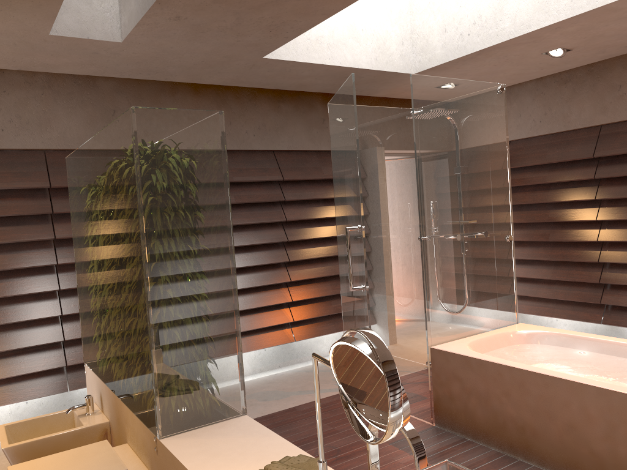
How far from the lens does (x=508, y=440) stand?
295cm

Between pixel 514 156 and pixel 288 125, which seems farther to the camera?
pixel 514 156

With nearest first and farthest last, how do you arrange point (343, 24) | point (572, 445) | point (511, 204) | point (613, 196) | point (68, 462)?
point (68, 462) < point (572, 445) < point (511, 204) < point (343, 24) < point (613, 196)

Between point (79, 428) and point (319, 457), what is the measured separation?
1.97 metres

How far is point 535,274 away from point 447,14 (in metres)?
2.73

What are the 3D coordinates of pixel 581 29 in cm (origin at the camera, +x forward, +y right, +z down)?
(367, 181, -139)

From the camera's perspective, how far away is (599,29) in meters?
3.71

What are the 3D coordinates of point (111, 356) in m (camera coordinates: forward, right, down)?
(2.53, -0.94, 0.57)

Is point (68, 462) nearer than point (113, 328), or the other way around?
point (68, 462)

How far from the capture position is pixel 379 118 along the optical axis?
4.34m

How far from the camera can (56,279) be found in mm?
4016

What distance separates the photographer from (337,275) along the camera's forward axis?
17.9ft

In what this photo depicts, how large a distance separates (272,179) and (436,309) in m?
2.14

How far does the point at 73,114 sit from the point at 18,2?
157cm

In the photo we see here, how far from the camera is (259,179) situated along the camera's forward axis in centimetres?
490

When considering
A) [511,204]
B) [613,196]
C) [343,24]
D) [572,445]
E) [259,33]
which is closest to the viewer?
[572,445]

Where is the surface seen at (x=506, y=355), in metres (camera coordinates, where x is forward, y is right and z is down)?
(3.38, 1.20, 0.75)

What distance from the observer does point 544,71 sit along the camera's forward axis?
15.8ft

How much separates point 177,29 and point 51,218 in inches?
74.3

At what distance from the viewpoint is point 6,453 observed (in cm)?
245

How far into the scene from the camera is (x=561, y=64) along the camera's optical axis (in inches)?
182

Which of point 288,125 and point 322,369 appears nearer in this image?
point 322,369

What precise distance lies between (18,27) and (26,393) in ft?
8.19
